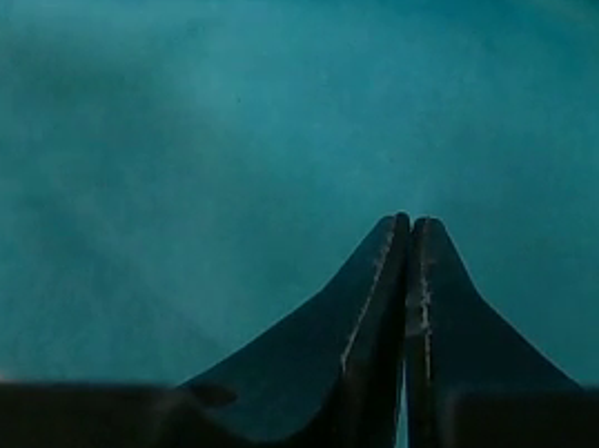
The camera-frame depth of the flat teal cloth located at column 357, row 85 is 0.179 m.
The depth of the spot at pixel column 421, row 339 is 0.095 m.
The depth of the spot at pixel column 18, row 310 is 0.223 m.
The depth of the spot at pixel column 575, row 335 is 0.173 m.
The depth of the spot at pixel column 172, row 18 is 0.189 m.
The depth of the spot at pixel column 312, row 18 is 0.180 m.
